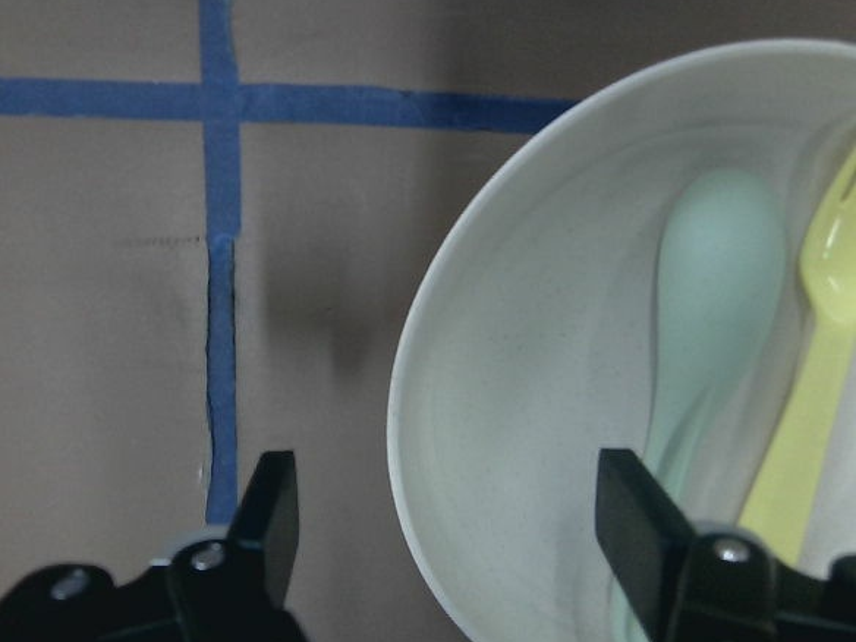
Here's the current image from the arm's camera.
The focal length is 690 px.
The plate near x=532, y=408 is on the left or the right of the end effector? right
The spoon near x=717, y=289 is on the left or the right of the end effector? right
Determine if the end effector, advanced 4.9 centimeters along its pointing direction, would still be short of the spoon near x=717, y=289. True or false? false
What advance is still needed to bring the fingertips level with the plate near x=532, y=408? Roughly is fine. approx. 5 centimeters
